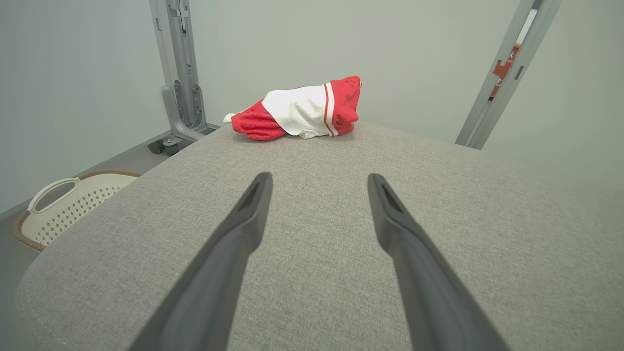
How wide does the hand have to open to take the garment located at 308,112 in inches?
Answer:
3.1 in.
How long is the garment located at 308,112 in reality in inches?
Answer:
8.4 in.
what depth is the garment located at 308,112 at
Give it in inches.
Answer:
14.7 in.
